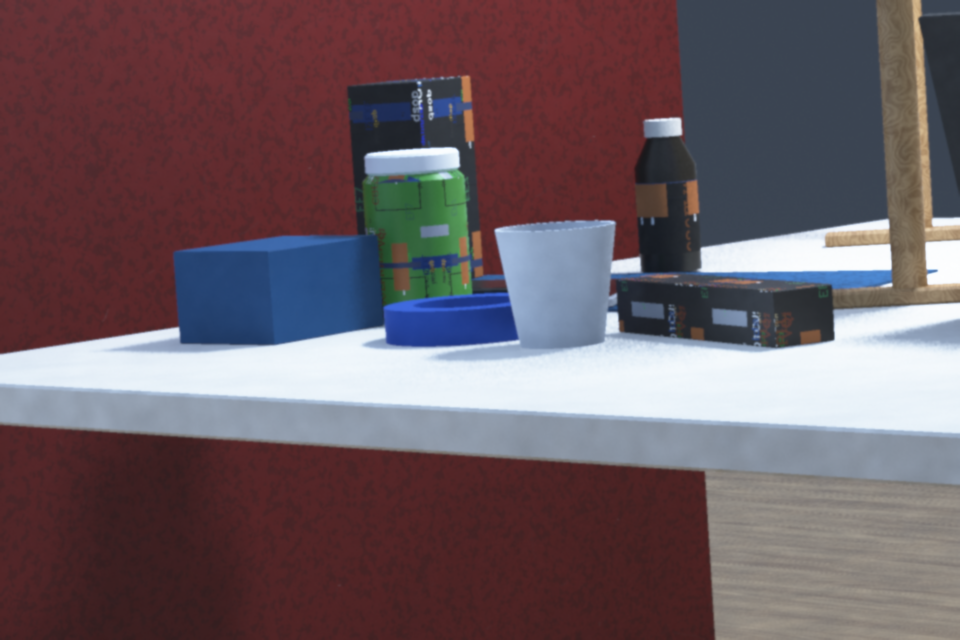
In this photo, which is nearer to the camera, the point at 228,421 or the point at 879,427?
the point at 879,427

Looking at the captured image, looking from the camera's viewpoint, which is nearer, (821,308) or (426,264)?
(821,308)

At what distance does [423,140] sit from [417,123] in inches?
0.58

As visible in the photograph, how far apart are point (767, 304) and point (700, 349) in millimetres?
54

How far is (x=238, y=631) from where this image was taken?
286.5 centimetres

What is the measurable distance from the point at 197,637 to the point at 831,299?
3.110 feet

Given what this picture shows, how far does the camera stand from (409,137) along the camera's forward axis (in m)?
2.62

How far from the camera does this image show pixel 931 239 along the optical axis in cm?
278.3

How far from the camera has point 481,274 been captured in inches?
106.59

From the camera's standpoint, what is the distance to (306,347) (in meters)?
2.25

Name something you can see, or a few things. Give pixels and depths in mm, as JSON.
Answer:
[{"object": "box", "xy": [726, 309], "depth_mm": 2085}, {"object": "jar", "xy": [418, 223], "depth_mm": 2345}]

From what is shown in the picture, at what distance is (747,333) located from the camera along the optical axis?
6.781 ft

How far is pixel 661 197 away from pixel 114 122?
0.48 meters

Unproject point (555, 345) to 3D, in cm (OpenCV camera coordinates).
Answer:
(4.9, 1.7, 212.7)

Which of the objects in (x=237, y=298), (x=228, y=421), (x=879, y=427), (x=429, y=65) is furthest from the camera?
(x=429, y=65)

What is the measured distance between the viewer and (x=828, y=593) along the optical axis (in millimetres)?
4953

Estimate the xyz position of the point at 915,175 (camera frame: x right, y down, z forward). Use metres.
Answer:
(0.300, -0.100, 2.246)

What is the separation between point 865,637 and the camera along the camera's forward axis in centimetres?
460.0
